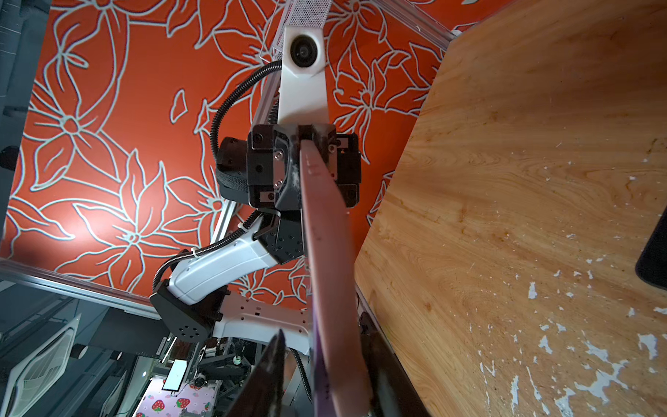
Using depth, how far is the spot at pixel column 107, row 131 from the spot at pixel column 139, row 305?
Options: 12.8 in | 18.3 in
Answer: 18.3 in
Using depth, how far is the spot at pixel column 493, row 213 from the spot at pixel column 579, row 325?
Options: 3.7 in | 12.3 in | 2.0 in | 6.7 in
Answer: 6.7 in
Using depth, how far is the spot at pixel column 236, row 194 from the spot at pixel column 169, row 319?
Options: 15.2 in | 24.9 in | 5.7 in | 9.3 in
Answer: 9.3 in
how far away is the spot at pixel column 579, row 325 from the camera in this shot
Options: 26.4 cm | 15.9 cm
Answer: 26.4 cm
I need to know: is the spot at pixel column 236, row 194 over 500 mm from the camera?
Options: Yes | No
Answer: No
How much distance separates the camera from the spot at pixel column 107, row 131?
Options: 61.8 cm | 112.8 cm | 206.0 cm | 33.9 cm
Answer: 61.8 cm
